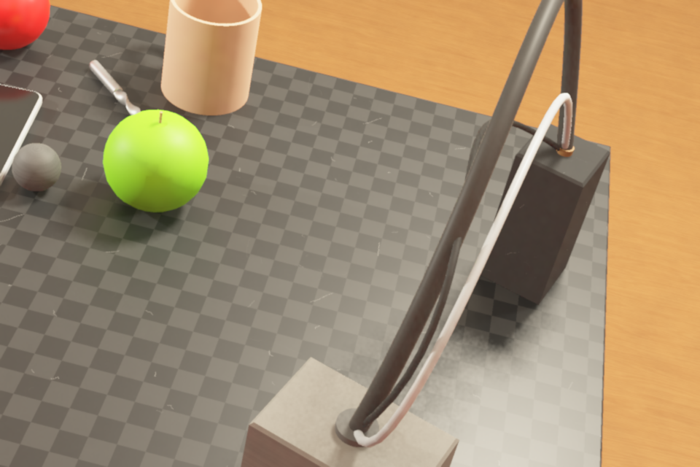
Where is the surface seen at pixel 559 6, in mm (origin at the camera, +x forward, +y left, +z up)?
(795, -129, 140)

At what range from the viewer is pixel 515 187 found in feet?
2.494

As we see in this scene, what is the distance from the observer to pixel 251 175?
1.097 metres

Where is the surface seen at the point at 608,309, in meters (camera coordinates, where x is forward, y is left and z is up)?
(2.051, -0.412, -0.120)

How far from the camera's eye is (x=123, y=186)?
0.999 meters

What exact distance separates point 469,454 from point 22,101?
0.495 metres

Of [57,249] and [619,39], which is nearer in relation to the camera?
[57,249]

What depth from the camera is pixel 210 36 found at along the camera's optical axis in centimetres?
109.7

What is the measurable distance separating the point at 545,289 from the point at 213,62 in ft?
1.136

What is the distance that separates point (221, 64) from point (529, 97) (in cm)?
144.3

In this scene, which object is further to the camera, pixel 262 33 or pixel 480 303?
pixel 262 33

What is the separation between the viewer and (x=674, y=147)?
2.439 m

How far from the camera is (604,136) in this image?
2.425 metres

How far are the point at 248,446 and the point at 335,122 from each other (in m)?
0.456

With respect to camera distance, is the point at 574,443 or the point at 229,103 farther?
the point at 229,103

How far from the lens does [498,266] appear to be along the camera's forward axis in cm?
103.5

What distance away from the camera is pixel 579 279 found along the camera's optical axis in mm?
1070
